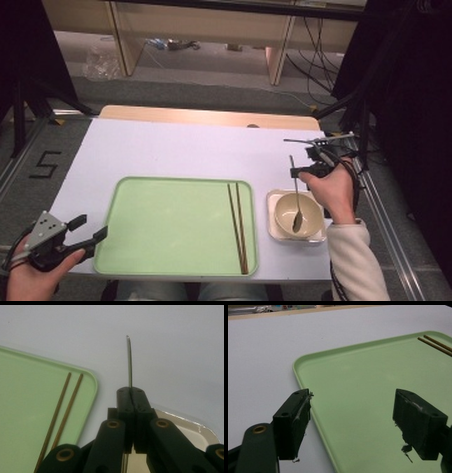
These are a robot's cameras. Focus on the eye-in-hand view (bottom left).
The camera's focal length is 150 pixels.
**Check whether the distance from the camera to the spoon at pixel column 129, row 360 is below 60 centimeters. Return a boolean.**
true

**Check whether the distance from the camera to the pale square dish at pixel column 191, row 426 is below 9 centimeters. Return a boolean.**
false

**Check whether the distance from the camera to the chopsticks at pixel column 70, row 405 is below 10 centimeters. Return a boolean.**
false

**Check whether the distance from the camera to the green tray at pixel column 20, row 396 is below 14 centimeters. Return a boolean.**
false

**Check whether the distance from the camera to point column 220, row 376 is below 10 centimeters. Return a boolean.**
false

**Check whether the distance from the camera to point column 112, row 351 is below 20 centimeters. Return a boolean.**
false

